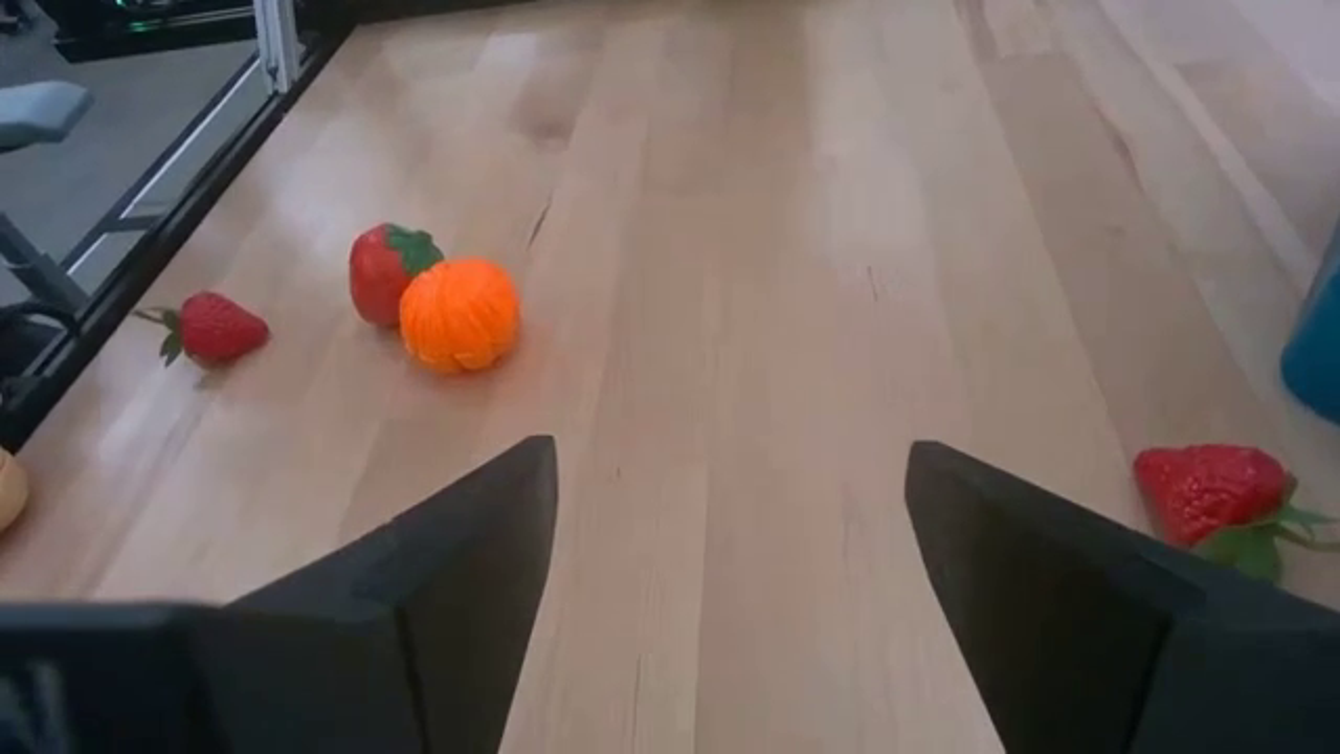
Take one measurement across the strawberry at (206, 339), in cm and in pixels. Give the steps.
Real size ≈ 3.4 cm
Edges: (194, 296), (214, 365)
Size in the image = sqrt((214 - 194)^2 + (365 - 296)^2) = 72 px
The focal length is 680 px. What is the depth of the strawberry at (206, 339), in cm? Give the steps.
Distance = focal length * real size / size in the image = 680 * 3.4 / 72 = 32.1 cm
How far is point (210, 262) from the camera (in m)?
0.40
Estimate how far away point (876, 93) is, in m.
0.40
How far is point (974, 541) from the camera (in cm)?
8.8
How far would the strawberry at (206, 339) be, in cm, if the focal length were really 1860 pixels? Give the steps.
Distance = focal length * real size / size in the image = 1860 * 3.4 / 72 = 87.8 cm
